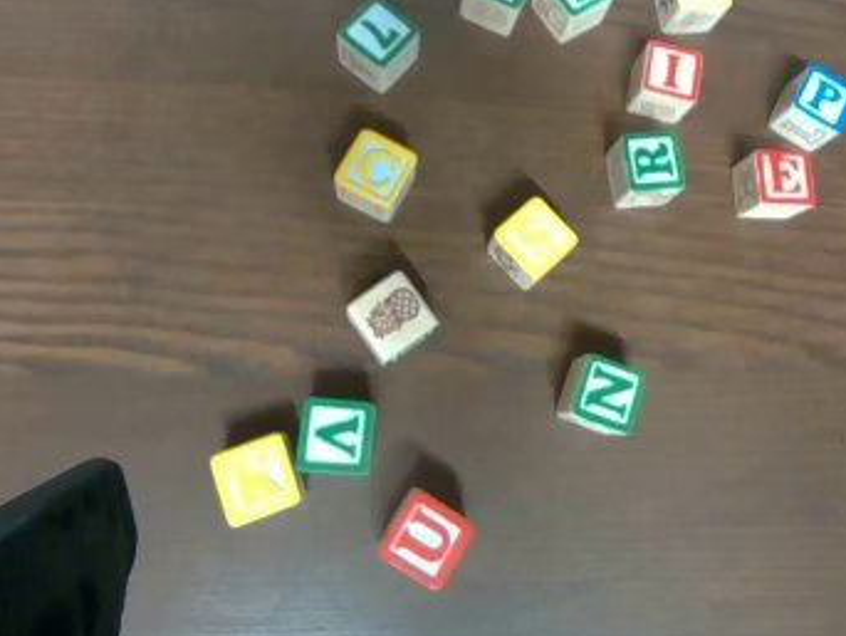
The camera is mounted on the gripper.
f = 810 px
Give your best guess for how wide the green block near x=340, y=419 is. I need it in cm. 3.0 cm
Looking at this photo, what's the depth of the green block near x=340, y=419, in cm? 34.4 cm
